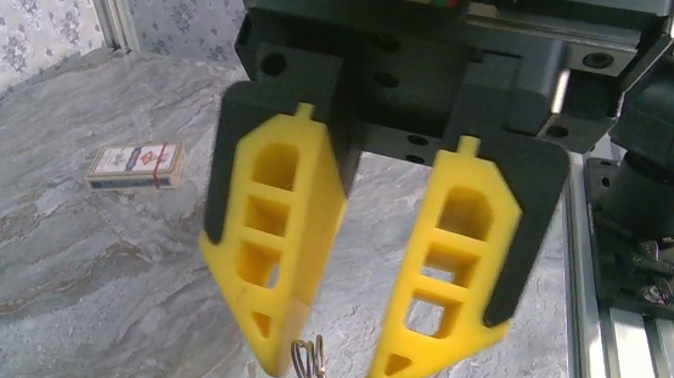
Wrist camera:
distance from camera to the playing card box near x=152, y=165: 47.5 cm
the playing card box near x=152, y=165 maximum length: 9.1 cm
